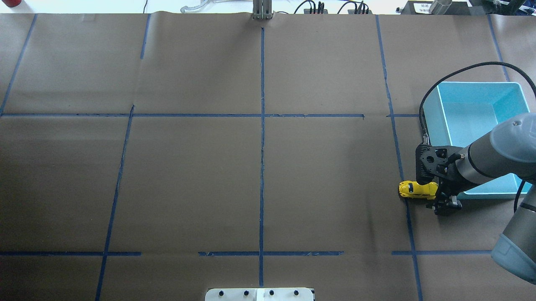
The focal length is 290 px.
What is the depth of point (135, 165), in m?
0.834
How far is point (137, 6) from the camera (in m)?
1.189
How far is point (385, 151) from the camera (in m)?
0.860
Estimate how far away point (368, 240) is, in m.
0.770
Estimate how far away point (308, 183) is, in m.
0.825
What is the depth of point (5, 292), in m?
0.712
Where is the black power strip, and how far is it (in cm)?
(362, 9), 113.3 cm
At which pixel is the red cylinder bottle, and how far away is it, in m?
(10, 3), 1.163 m
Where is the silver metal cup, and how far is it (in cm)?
(437, 7), 107.3 cm
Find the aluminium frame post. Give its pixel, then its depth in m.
(262, 9), 0.993 m
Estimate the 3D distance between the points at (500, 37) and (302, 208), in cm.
92.8
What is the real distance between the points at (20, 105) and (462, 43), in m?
1.440
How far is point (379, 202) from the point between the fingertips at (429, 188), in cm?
13.1
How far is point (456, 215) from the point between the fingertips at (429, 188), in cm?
15.2
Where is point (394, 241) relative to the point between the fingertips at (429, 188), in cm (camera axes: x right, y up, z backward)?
-6.9, -14.4, -4.1
